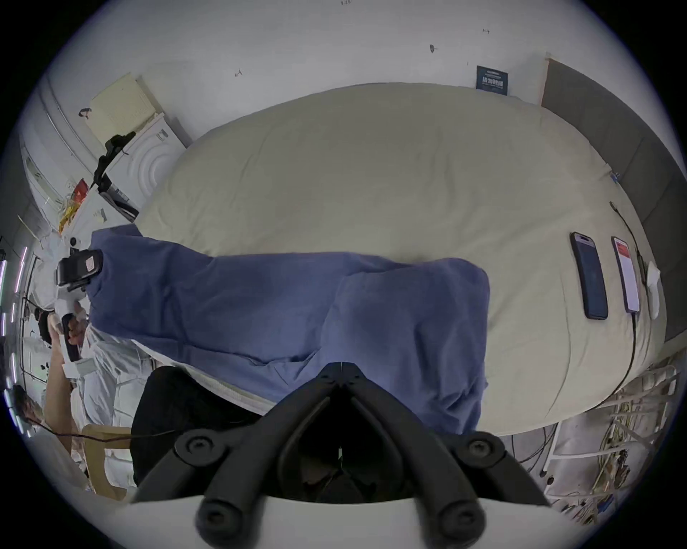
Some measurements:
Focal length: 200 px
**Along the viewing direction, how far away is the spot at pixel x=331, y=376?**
It's roughly 8.8 centimeters from the lens.

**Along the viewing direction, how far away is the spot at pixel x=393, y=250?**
It's roughly 26.0 centimeters from the lens.

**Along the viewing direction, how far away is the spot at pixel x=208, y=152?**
It's roughly 65.0 centimeters from the lens.

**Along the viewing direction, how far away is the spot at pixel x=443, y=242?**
It's roughly 24.9 centimeters from the lens.

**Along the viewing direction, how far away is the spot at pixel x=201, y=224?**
It's roughly 39.3 centimeters from the lens.

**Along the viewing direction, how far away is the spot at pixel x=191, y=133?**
It's roughly 96.0 centimeters from the lens.

